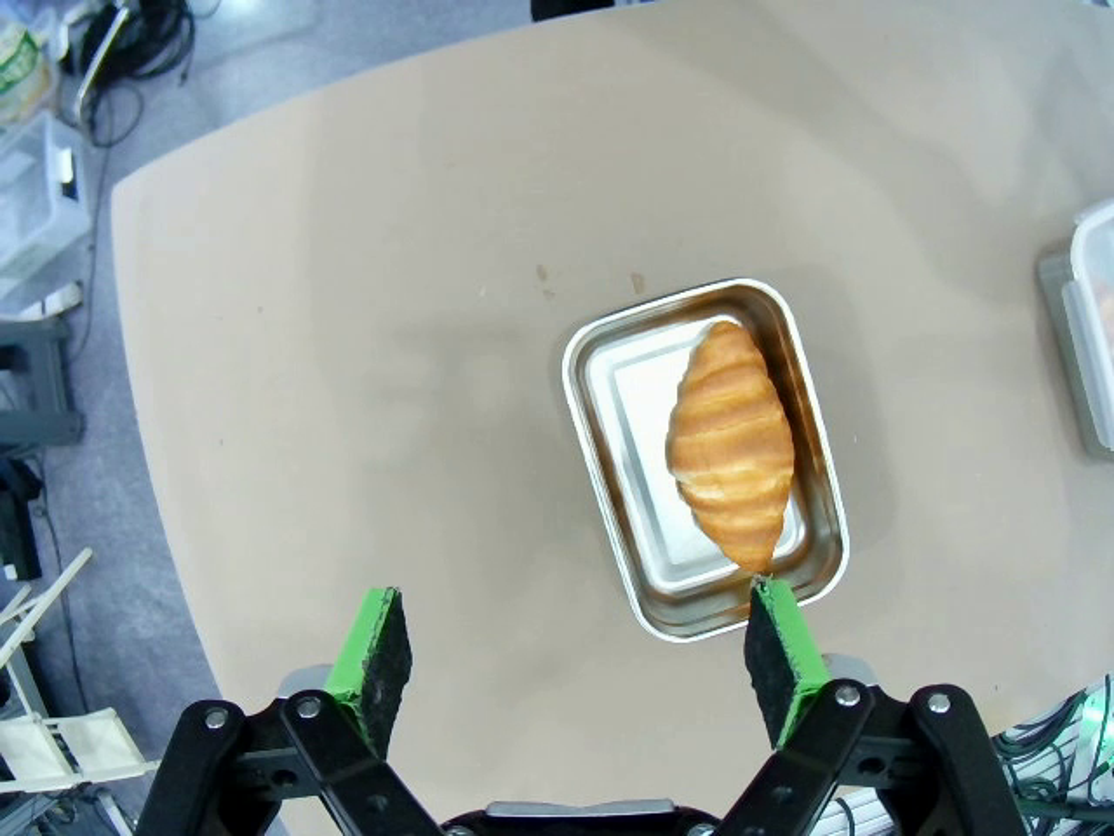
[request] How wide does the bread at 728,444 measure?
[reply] 2.8 inches
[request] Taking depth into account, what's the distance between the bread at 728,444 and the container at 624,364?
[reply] 3.1 inches
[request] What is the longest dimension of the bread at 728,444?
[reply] 5.3 inches
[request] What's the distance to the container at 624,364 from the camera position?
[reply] 14.5 inches
